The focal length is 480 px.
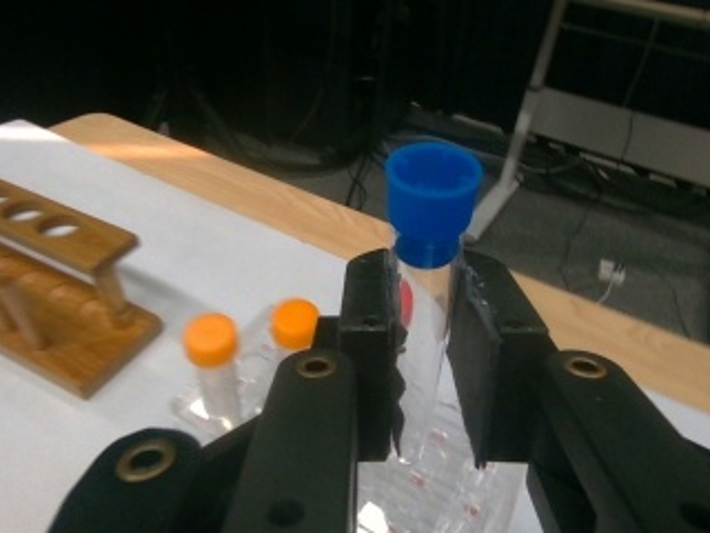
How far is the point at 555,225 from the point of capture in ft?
5.269

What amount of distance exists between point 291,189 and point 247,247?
13.4 centimetres

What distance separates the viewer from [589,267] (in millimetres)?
1445

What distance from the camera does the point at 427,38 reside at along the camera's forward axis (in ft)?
6.544

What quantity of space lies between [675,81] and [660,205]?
435mm

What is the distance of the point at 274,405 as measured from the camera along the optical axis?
6.1cm

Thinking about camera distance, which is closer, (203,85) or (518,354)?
(518,354)

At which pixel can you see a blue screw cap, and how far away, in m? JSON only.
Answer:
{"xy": [431, 198], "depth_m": 0.067}

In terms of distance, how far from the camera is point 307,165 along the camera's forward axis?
1760 mm

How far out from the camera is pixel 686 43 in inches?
58.51

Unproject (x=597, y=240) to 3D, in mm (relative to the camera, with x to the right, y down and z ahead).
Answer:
(802, -84, 1554)

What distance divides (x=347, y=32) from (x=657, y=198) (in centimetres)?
129.3

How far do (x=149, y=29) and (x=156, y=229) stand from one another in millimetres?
1249

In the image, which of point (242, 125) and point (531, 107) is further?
point (242, 125)

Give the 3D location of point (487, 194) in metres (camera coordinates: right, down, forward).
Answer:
(0.478, -0.260, 1.722)

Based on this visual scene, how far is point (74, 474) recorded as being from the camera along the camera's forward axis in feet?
0.881

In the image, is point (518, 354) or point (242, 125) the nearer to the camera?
point (518, 354)

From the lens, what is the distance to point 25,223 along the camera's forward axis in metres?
0.296
